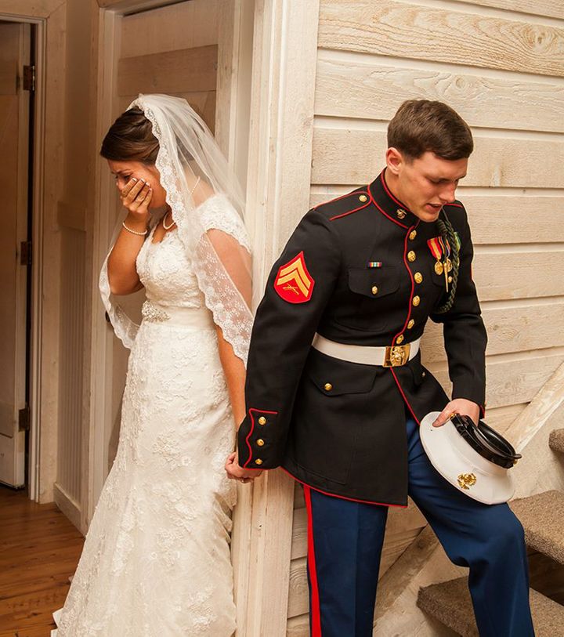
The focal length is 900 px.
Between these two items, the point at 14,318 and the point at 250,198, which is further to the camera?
the point at 14,318

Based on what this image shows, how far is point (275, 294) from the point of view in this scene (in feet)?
6.73

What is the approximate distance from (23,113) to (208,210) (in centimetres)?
183

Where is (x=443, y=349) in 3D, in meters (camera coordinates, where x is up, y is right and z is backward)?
(-0.09, 0.47, -2.61)

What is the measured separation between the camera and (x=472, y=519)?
6.86 ft

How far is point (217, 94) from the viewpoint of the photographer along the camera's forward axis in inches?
97.7

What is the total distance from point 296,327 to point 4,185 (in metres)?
2.38

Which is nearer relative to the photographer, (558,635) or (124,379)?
(558,635)

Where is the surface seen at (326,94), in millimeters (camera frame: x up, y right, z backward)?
(551, 109, -2215)

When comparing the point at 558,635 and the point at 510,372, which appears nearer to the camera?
the point at 558,635

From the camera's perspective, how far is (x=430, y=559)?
2.55 meters

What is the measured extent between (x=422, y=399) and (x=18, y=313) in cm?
232

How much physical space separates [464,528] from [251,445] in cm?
54

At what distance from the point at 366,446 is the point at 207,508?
523 mm

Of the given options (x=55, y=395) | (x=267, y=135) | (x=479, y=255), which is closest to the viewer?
(x=267, y=135)

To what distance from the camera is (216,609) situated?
2404 mm

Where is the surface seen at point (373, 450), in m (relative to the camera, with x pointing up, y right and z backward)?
(-0.31, 0.22, -2.13)

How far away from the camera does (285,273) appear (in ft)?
6.70

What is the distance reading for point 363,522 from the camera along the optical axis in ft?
7.08

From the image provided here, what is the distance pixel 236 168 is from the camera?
244 centimetres

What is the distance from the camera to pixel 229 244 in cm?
227

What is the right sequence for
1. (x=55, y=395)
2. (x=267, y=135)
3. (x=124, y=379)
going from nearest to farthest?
(x=267, y=135) → (x=124, y=379) → (x=55, y=395)

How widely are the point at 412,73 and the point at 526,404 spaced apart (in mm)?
1108
